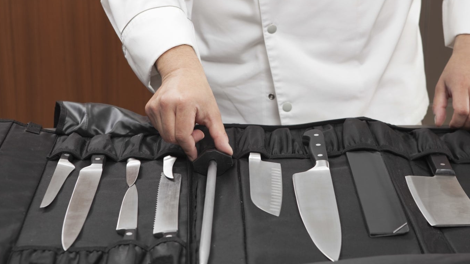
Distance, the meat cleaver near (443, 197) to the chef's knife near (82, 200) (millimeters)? 486 mm or so.
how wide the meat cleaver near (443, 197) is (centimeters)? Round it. I'd estimate 6 cm.
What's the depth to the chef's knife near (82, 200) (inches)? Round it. I'd say 40 in.
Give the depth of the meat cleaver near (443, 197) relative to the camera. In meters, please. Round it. Looks like 1.05 m.
